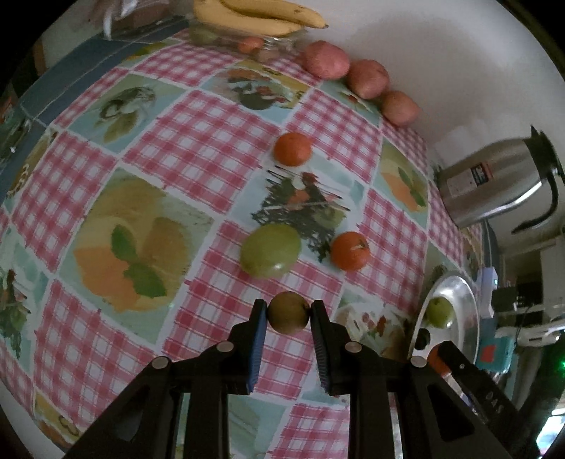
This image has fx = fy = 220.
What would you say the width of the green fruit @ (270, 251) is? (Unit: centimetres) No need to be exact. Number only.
4
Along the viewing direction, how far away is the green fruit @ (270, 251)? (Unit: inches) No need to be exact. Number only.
6
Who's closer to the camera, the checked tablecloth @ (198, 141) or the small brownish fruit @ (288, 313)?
small brownish fruit
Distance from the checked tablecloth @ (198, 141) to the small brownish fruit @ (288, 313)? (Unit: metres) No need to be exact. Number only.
0.18
